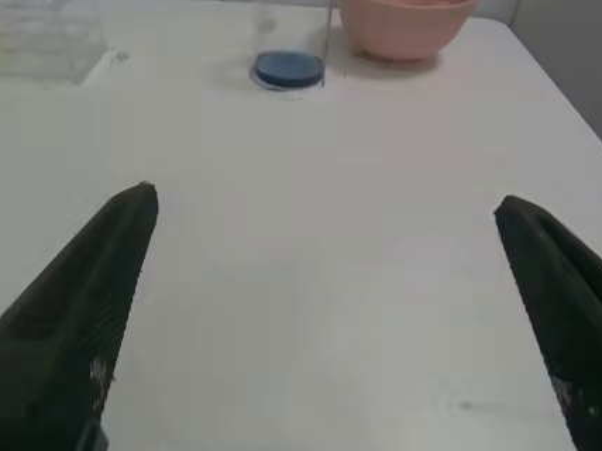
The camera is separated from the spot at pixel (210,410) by 0.217m.
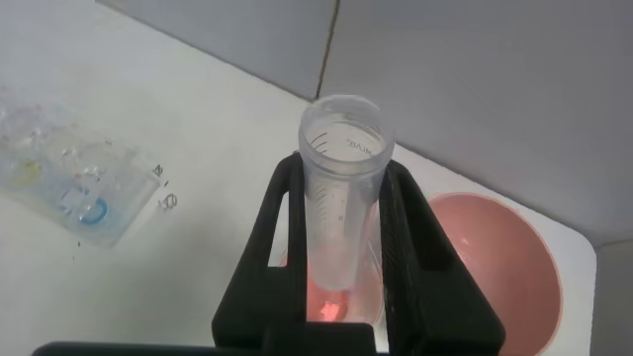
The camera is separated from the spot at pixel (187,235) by 0.330m.
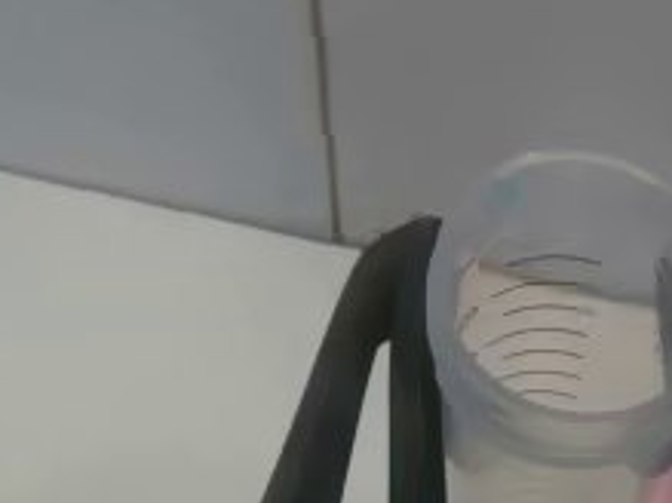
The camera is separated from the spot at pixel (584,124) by 0.350m.
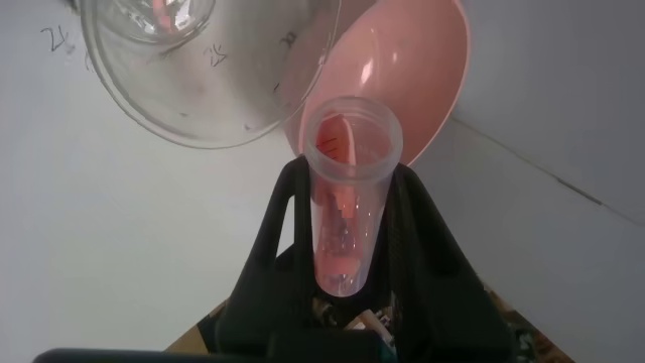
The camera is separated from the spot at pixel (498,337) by 0.065m.
